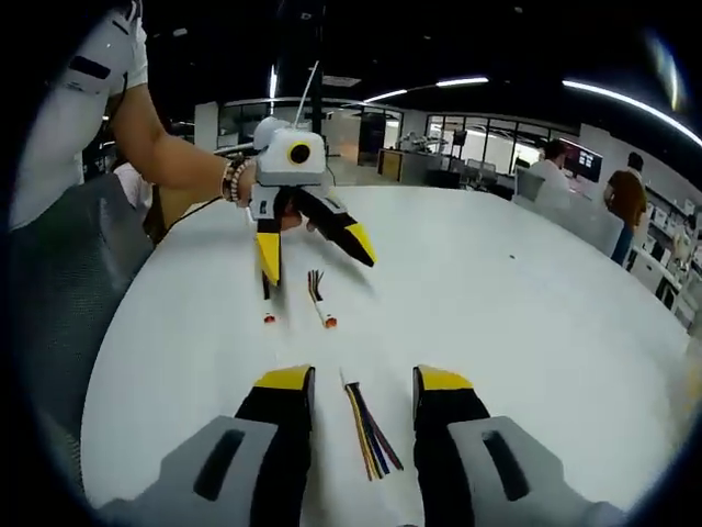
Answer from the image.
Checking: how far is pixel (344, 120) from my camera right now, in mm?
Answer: 4913 mm from the camera.
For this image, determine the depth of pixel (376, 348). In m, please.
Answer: 0.172 m, roughly.
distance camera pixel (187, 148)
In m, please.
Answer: 0.235 m.
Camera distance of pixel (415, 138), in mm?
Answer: Around 4813 mm.
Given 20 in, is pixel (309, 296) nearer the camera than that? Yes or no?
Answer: yes
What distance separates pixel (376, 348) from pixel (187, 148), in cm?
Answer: I get 36.2 cm.
